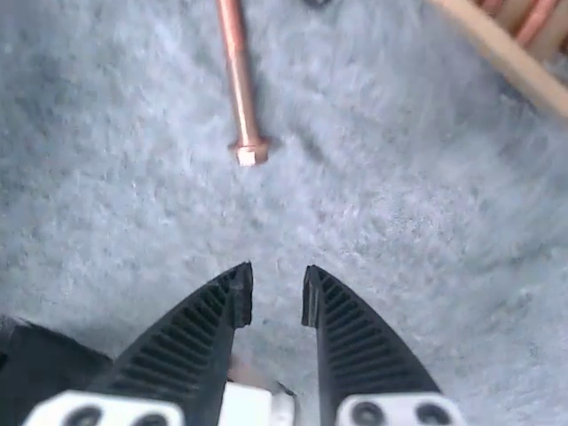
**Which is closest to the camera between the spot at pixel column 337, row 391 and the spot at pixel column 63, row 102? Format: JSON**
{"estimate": "spot at pixel column 337, row 391"}

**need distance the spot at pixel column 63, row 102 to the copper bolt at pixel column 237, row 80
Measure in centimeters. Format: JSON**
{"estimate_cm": 8.1}

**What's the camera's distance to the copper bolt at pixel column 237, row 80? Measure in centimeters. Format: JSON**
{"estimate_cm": 16.8}

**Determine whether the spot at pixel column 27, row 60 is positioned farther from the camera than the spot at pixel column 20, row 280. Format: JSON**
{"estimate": false}

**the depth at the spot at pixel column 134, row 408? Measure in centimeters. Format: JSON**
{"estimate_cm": 7.4}

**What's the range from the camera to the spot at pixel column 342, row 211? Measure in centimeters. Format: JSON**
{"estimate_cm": 20.3}

